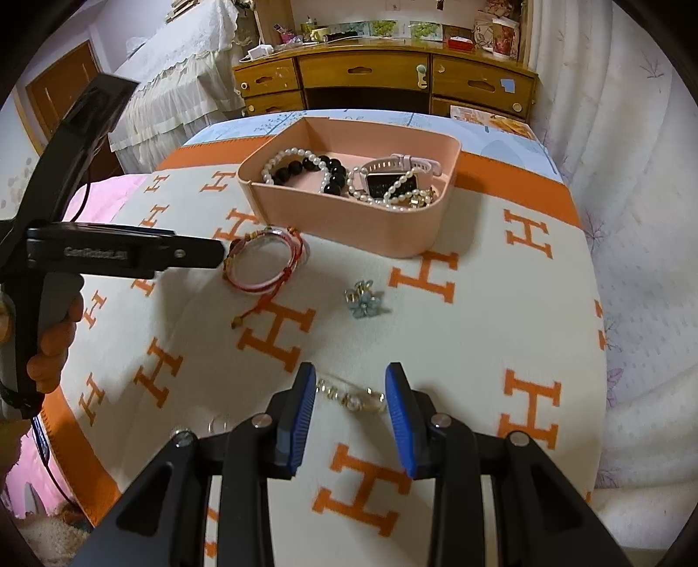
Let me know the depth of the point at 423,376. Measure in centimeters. 15 cm
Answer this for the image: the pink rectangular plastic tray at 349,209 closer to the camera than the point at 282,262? yep
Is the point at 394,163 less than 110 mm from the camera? nope
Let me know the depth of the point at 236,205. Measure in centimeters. 25 cm
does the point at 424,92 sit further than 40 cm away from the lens yep
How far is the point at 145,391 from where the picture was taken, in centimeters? 16 cm
